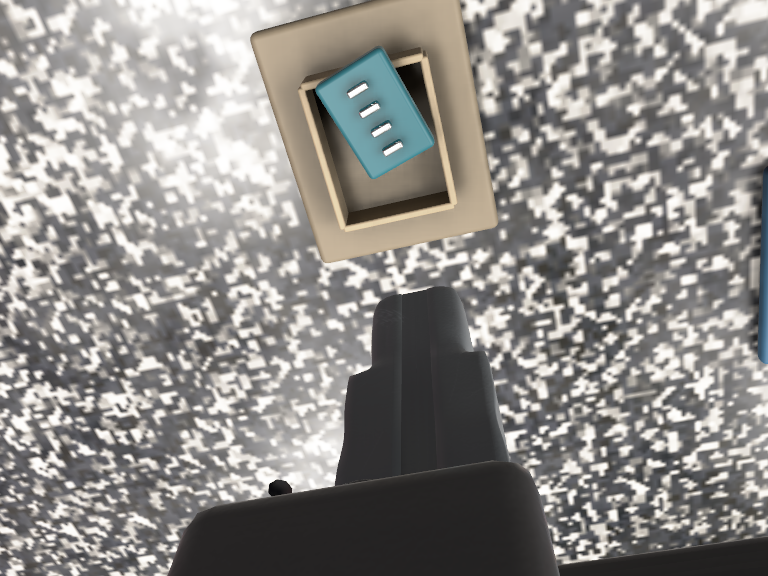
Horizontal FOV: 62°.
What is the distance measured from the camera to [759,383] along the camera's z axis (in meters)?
0.32

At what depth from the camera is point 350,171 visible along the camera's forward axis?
266 millimetres

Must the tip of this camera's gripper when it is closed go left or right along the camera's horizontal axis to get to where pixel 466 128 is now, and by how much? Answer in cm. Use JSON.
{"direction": "right", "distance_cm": 2.2}

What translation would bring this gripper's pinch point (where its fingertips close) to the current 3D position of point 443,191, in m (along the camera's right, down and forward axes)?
(0.014, -0.053, 0.111)

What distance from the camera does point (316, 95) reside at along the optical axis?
0.825 feet

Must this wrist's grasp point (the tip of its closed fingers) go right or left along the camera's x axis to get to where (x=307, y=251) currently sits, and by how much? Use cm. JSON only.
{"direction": "left", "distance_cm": 4.5}

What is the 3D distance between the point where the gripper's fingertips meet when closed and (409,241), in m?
0.13

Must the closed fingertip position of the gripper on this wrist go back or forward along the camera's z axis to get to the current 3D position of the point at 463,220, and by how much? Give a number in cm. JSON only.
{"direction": "forward", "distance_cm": 11.8}

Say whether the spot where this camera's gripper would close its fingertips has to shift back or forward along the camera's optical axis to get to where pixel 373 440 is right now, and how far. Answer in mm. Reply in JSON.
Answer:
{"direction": "back", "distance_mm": 50}

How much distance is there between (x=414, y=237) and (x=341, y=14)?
9.4 cm

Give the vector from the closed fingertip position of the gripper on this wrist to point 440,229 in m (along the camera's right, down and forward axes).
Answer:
(0.014, -0.038, 0.120)

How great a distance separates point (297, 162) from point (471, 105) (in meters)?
0.07

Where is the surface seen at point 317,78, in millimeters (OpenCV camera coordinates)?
(-24, -77, 236)

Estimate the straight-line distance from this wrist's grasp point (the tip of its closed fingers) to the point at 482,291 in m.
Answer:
0.15

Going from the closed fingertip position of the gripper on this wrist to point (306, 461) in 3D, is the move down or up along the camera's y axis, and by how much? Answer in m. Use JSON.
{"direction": "down", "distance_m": 0.083}

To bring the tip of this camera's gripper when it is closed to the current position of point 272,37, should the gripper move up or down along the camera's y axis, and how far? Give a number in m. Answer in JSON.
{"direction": "up", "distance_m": 0.107}

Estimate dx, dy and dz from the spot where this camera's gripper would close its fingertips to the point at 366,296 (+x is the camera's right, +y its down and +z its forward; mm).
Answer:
(-19, -8, 146)

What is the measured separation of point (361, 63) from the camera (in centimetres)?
22.3

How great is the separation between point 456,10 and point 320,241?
0.354ft

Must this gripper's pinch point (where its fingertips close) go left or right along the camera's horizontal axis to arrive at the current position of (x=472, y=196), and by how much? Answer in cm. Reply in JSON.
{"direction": "right", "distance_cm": 2.7}
